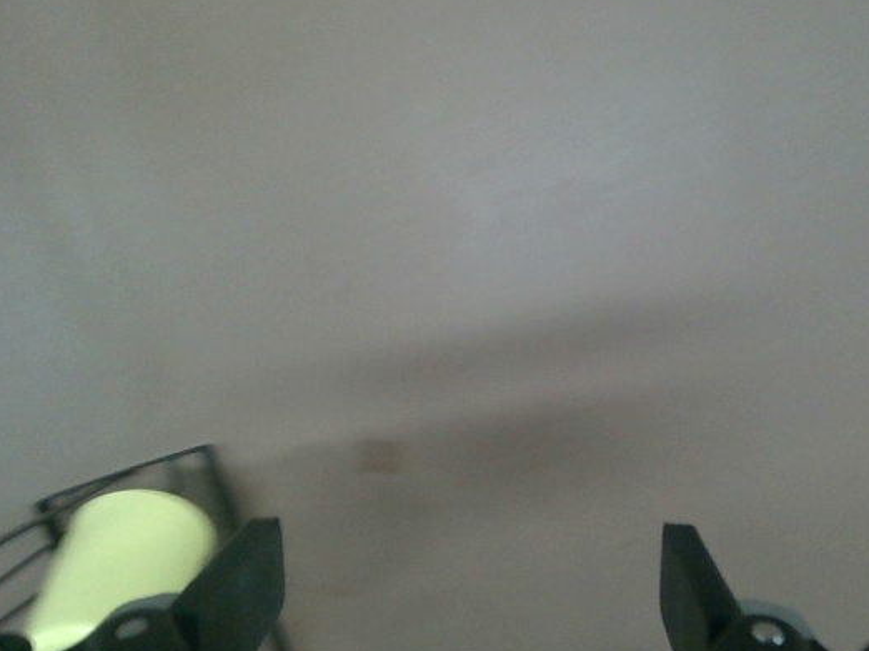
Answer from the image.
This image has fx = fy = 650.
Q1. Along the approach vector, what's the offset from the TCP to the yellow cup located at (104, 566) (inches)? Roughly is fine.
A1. 4

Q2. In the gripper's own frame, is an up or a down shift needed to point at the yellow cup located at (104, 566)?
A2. down

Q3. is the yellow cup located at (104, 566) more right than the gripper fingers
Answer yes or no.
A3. no

